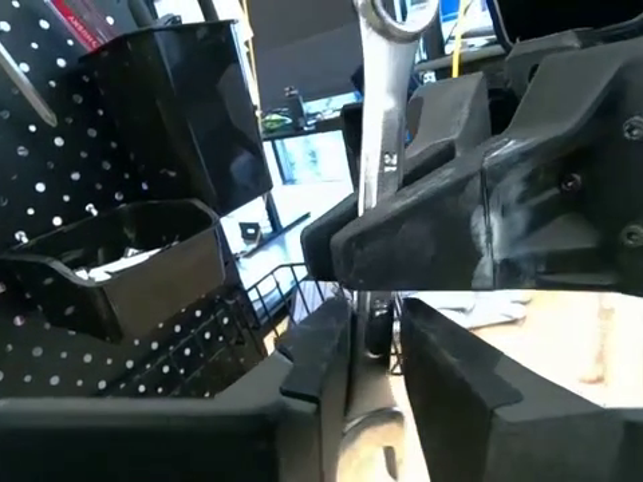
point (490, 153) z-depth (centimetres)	9.8
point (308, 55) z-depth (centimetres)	324.2
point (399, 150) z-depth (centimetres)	9.6
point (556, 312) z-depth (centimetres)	50.1
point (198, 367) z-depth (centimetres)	42.1
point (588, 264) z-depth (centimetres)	11.0
